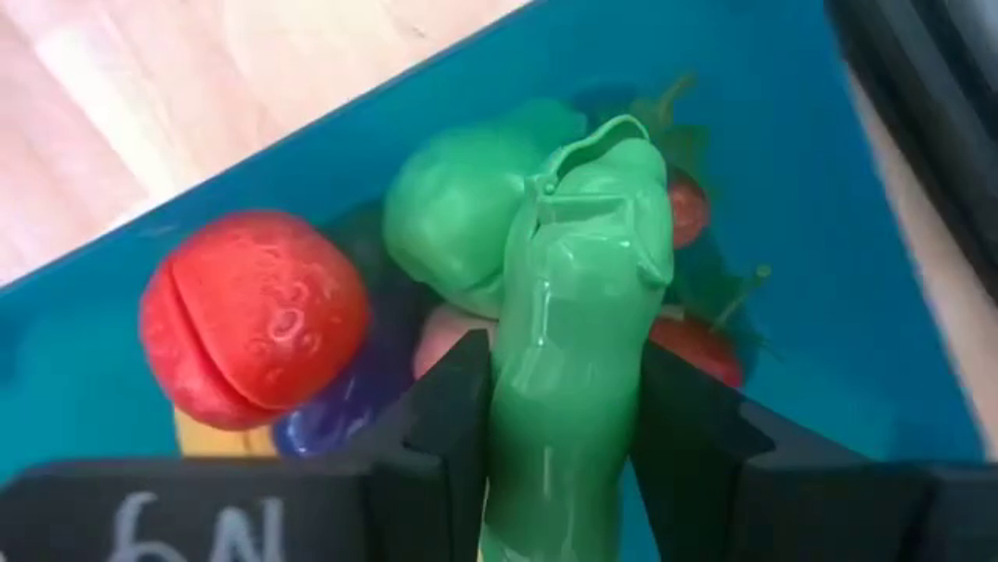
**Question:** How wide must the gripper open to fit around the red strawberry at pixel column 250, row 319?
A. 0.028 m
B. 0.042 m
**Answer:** B

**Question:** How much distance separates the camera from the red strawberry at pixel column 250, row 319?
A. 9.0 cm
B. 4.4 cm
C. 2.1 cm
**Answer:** A

